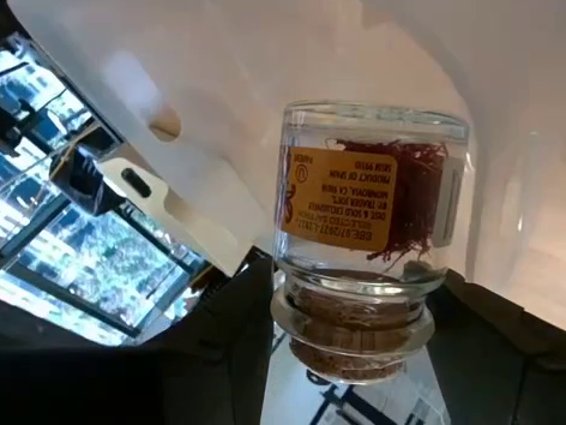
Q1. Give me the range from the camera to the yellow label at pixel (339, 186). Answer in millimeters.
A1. Depth: 71 mm.

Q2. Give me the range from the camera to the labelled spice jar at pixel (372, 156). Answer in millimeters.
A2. Depth: 69 mm.

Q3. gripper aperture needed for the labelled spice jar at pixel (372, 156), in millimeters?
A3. Around 35 mm, I'd say.

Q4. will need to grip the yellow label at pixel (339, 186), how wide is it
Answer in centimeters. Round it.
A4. Probably around 2 cm.

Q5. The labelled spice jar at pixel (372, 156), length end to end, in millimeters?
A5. Around 56 mm, longest side.

